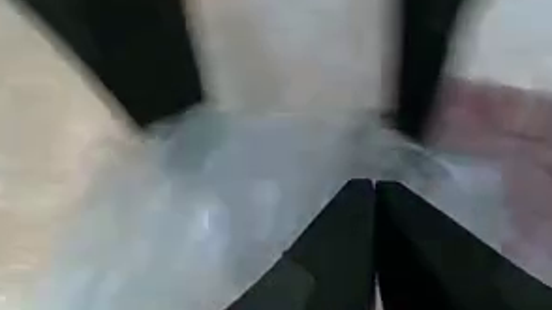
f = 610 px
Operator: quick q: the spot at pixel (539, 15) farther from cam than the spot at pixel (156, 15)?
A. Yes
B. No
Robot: A
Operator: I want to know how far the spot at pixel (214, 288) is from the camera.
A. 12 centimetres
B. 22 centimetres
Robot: B
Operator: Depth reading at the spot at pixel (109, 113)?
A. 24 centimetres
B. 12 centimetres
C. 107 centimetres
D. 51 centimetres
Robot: A
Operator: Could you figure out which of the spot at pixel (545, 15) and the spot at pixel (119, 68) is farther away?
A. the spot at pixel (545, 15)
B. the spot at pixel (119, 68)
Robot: A
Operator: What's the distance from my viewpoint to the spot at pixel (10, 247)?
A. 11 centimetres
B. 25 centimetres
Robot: B
